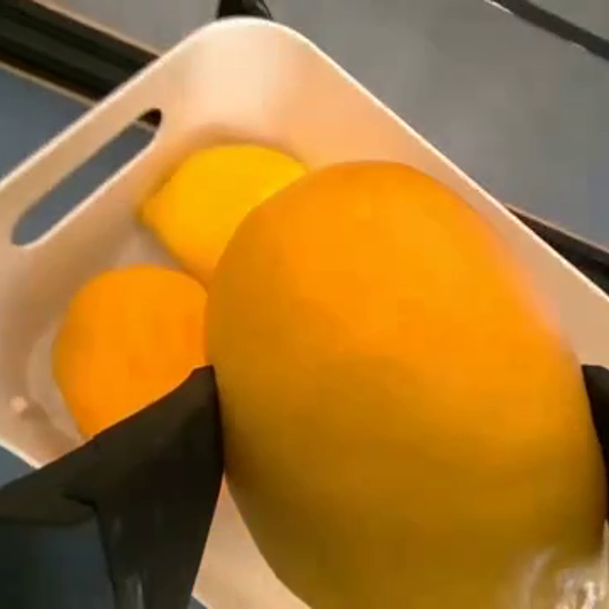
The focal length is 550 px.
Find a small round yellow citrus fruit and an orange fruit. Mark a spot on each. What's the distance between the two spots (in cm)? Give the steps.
Small round yellow citrus fruit: at (229, 176), depth ≈ 18.6 cm
Orange fruit: at (416, 479), depth ≈ 8.2 cm
Gap across the image ≈ 8.5 cm
Depth gap = 18.6 - 8.2 = 10.4 cm
Total distance = √(gap across the image² + depth gap²) = √(8.5² + 10.4²) = 13.4 cm
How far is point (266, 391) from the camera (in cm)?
9.2
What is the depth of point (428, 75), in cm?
139.9
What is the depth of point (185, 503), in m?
0.081
